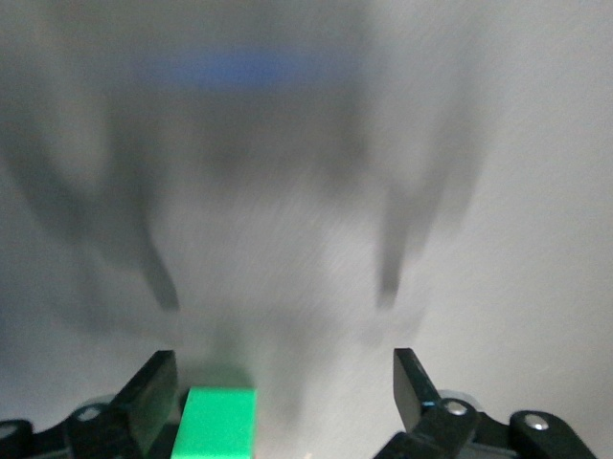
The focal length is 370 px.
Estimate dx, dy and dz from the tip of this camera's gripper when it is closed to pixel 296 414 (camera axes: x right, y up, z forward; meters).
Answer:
(0.003, -0.037, 0.038)

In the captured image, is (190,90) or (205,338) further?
(205,338)

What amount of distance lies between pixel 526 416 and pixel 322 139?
3.86 inches

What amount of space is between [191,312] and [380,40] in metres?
0.127

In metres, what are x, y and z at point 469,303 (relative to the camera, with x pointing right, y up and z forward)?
(0.068, -0.030, 0.156)

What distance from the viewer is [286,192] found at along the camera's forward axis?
0.129 m

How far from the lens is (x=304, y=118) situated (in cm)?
11.5

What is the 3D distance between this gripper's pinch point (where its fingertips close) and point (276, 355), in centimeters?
1.3

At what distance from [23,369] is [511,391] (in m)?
0.247

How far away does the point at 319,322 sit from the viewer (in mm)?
164

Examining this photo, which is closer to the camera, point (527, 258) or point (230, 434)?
point (527, 258)

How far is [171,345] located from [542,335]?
0.559ft

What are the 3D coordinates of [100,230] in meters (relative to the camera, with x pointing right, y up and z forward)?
(-0.079, 0.001, 0.139)

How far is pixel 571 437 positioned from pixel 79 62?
166 mm

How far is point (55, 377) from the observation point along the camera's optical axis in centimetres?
18.5

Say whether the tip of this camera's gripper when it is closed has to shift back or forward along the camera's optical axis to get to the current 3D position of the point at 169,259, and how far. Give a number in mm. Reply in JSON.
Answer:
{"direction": "back", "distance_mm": 19}

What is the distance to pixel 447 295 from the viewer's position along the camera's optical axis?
0.154m

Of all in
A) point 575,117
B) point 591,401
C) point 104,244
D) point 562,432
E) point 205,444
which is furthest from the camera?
point 591,401

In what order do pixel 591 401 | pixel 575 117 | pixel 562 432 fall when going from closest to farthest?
pixel 562 432 < pixel 575 117 < pixel 591 401

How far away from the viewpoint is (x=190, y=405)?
0.586 feet

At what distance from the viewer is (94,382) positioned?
0.188m

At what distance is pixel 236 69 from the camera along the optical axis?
10.8 cm

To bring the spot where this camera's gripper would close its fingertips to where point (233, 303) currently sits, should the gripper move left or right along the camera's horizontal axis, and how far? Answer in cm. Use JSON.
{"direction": "left", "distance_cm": 2.2}

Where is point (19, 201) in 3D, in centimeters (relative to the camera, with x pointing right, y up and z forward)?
(-10.3, 1.2, 13.1)

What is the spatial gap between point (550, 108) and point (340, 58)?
6.6 cm

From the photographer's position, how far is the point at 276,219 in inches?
5.30

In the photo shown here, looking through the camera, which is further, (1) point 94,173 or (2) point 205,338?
(2) point 205,338
